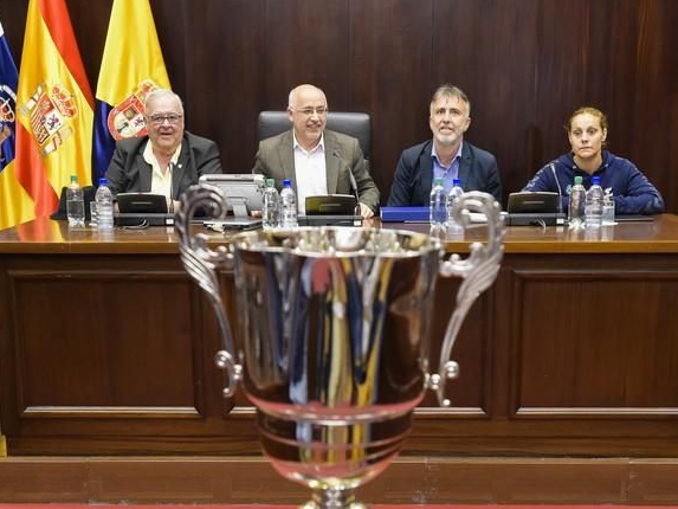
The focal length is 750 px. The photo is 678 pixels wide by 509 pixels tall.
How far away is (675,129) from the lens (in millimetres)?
4127

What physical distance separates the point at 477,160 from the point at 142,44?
71.7 inches

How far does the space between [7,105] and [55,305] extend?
197cm

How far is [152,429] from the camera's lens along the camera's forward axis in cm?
244

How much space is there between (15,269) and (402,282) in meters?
2.08

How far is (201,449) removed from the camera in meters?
2.45

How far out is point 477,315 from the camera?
2.37m

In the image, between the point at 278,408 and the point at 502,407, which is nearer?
the point at 278,408

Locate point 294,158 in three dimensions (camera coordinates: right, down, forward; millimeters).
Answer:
(-215, -462, 3594)

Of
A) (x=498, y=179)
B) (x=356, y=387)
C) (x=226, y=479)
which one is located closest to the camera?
(x=356, y=387)

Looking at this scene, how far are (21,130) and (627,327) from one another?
119 inches

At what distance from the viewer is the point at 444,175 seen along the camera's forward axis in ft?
11.8

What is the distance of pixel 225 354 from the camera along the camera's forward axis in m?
0.64

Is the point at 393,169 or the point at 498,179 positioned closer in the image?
the point at 498,179

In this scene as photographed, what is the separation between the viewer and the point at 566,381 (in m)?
2.39

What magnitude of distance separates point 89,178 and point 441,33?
2.04m

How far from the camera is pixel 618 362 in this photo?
237cm

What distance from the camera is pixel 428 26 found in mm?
4069

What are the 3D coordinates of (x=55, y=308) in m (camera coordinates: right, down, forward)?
(-0.90, 0.17, 2.37)

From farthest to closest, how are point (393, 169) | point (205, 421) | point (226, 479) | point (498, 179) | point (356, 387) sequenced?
point (393, 169), point (498, 179), point (205, 421), point (226, 479), point (356, 387)

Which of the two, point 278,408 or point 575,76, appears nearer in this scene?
point 278,408

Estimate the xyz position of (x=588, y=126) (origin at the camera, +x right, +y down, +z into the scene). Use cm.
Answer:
(107, -55, 323)

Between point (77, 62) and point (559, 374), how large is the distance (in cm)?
292
